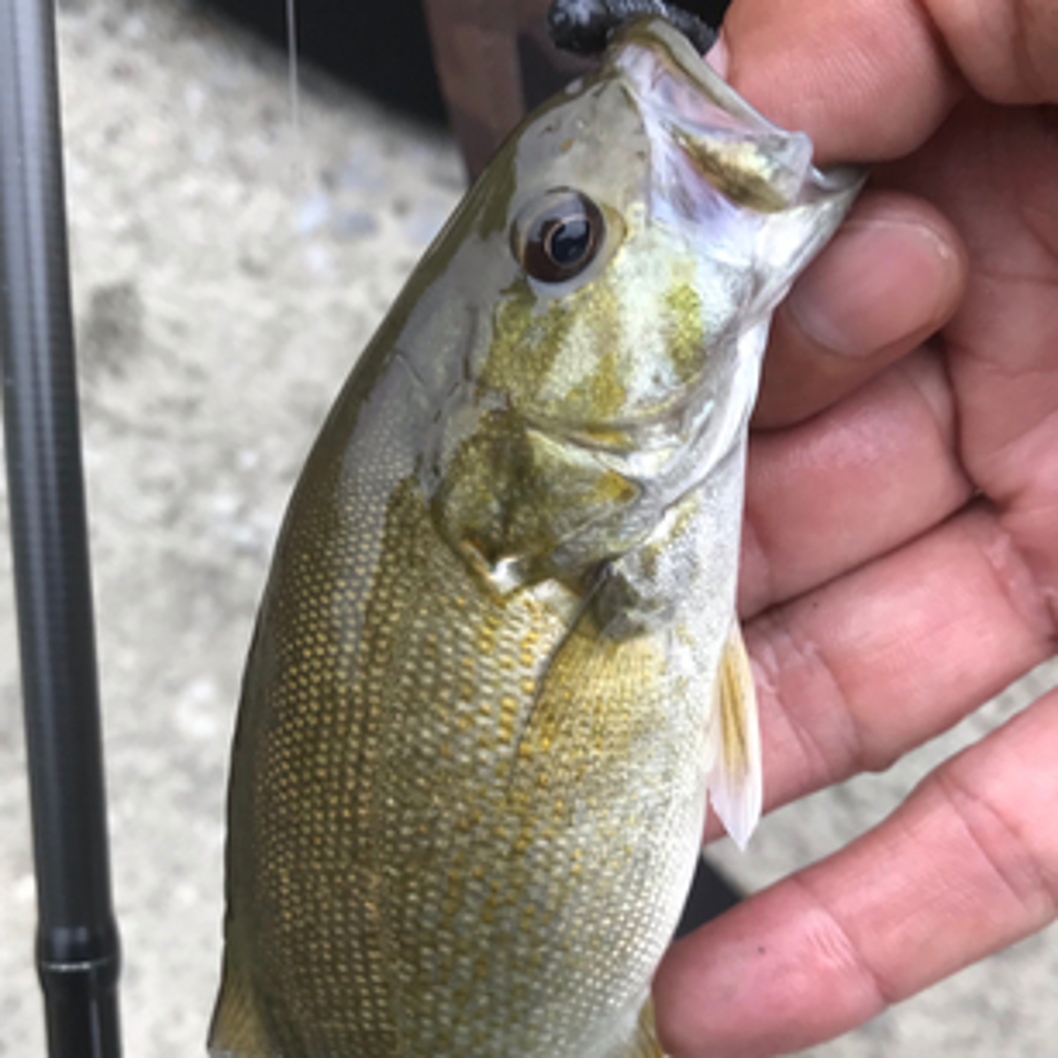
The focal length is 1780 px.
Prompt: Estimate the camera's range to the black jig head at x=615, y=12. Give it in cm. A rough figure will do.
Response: Roughly 17 cm from the viewpoint.

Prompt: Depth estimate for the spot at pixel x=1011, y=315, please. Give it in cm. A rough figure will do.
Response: Roughly 21 cm from the viewpoint.

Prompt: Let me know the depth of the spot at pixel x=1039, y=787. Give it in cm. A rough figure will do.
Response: 22 cm, roughly.

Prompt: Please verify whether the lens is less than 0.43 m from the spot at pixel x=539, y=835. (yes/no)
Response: yes

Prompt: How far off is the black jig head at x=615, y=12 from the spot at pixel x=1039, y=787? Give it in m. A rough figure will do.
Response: It's about 0.11 m.

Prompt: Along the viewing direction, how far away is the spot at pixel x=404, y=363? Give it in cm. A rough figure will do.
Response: It's about 18 cm away.

